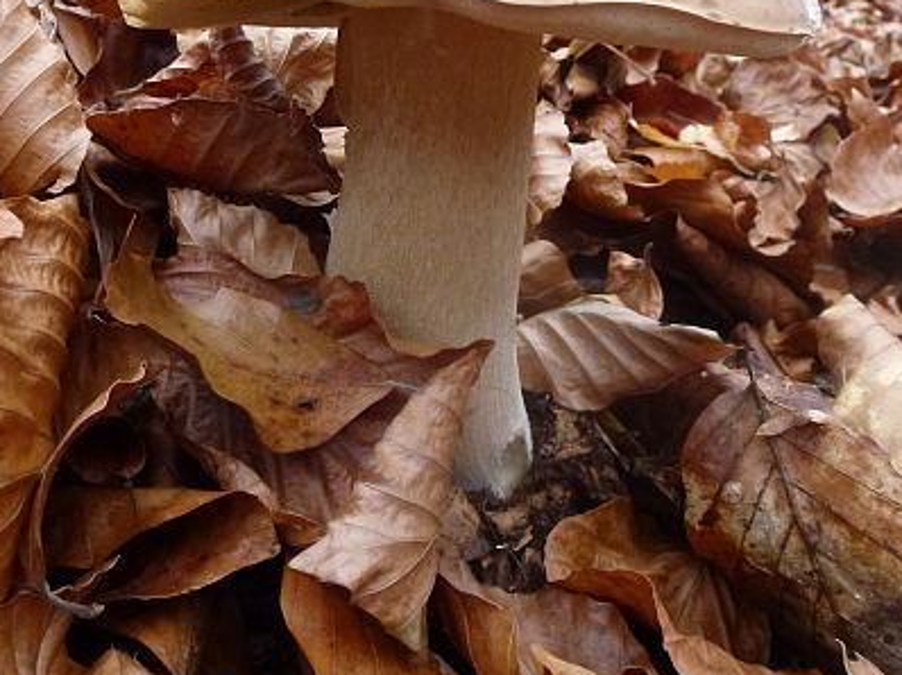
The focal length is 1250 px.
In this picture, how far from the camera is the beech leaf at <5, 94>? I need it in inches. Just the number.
11.4
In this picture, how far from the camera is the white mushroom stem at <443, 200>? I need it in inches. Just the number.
11.5
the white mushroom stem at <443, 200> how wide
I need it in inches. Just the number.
1.7
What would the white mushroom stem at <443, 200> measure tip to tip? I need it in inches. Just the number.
4.5
